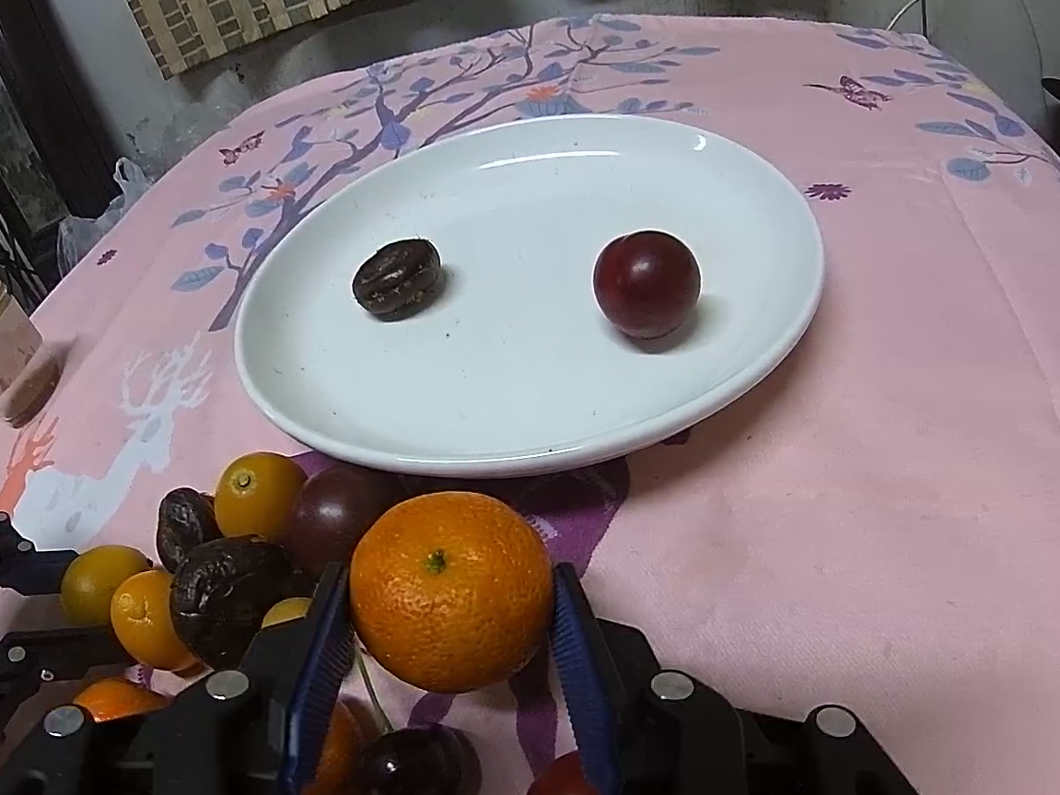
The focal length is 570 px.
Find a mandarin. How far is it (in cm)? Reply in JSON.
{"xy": [449, 601], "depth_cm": 10.3}
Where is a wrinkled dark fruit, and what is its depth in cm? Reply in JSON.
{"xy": [399, 278], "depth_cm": 24.1}
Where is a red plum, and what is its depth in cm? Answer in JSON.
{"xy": [647, 283], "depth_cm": 17.9}
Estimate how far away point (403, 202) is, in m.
0.32
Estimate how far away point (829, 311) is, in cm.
18.7
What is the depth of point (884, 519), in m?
0.13
